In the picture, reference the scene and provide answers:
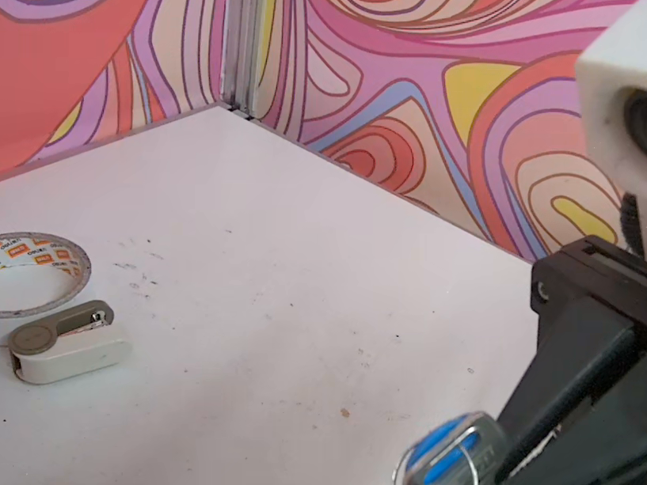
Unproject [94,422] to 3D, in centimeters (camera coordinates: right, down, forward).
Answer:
(-14.2, 11.0, 37.5)

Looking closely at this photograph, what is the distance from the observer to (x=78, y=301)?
0.456 meters

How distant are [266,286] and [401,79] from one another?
34.2 centimetres

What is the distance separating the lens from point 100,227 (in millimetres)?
531

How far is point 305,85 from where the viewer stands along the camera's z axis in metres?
0.786

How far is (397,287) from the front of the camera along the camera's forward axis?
533 millimetres

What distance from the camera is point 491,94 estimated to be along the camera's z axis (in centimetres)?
63.4

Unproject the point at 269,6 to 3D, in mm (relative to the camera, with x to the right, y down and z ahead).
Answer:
(-63, -299, 770)

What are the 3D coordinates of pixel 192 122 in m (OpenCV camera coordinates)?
(-0.154, -0.140, 0.725)

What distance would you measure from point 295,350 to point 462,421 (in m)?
0.332

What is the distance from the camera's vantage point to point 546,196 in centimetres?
64.0

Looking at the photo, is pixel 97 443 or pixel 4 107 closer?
pixel 97 443

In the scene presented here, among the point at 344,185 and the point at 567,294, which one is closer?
the point at 567,294

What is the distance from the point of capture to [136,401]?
390 mm

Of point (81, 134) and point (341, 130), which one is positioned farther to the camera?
point (341, 130)

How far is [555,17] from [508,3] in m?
0.056

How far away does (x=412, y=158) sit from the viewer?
2.397ft

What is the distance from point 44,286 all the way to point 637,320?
445 millimetres

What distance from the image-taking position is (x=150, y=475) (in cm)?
35.0

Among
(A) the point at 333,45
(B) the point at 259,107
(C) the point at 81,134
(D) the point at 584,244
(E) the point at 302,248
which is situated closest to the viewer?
(D) the point at 584,244

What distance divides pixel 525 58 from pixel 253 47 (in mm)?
388

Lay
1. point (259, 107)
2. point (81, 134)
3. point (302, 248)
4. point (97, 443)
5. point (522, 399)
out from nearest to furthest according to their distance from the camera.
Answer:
point (522, 399)
point (97, 443)
point (302, 248)
point (81, 134)
point (259, 107)

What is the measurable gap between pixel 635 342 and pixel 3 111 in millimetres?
604
